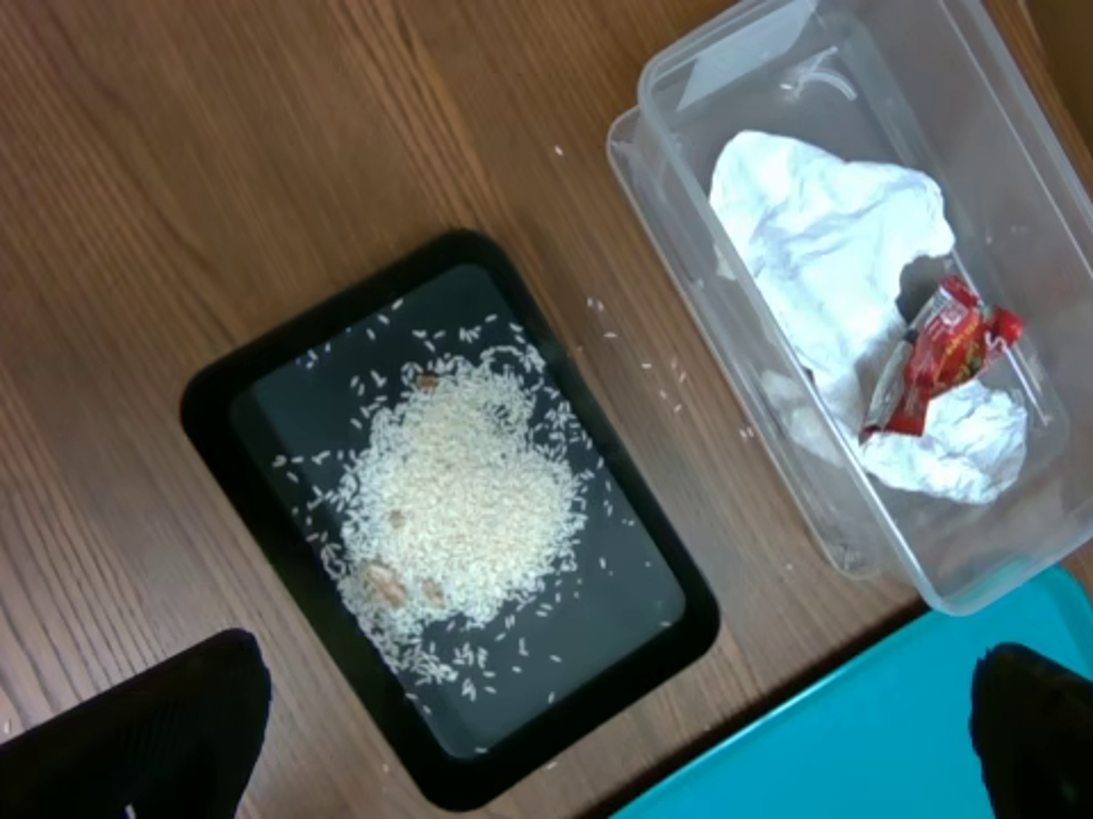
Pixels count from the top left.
- Give your best guess for how wide the black tray is. [cm] Format: JSON
- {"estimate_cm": 20.0}
- Okay, and how long is the black tray (cm)? Format: JSON
- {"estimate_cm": 28.8}
- Please report the distance between the lens and the black tray. [cm] Format: JSON
- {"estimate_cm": 40.8}
